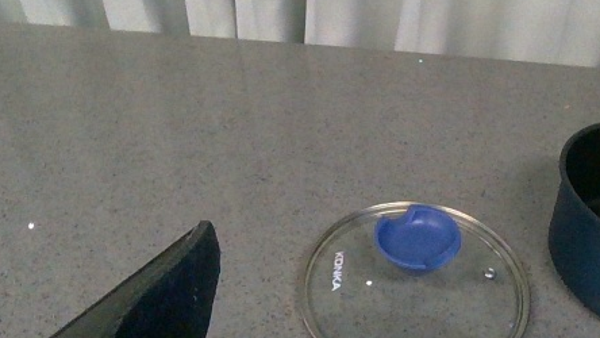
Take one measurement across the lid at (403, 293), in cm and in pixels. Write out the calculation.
Real size ~ 16.5 cm
Edges: (303, 280), (527, 311)
Apparent size = sqrt((527 - 303)**2 + (311 - 280)**2) = 226 px
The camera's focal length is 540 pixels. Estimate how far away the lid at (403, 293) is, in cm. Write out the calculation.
Depth = focal length * real size / apparent size = 540 * 16.5 / 226 = 39.4 cm
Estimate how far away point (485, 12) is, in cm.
73.5
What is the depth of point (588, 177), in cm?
46.1
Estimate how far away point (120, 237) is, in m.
0.443
